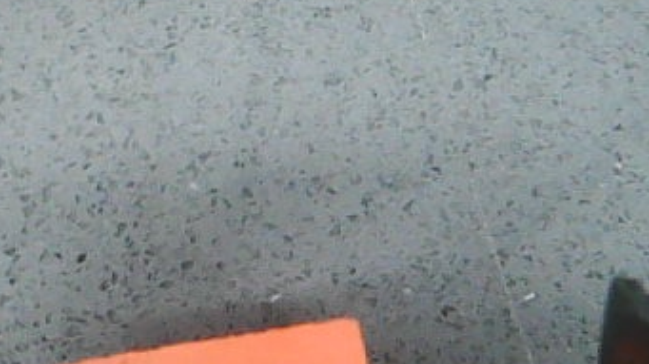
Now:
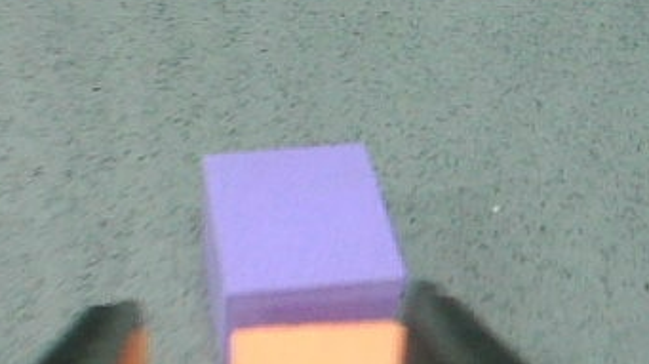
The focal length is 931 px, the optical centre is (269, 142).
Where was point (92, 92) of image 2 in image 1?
out of view
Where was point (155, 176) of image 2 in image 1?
out of view
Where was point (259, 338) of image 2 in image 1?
out of view
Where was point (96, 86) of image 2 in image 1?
out of view
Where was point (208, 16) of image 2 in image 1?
out of view
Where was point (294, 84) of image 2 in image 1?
out of view
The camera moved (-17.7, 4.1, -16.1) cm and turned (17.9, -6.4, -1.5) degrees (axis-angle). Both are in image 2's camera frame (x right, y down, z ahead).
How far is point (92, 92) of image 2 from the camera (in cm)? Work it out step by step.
Match in image 1: out of view, so can't triangulate
Depth by eye ≈ 43.9 cm
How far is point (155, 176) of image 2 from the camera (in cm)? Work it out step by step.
Match in image 1: out of view, so can't triangulate
Depth by eye ≈ 40.6 cm
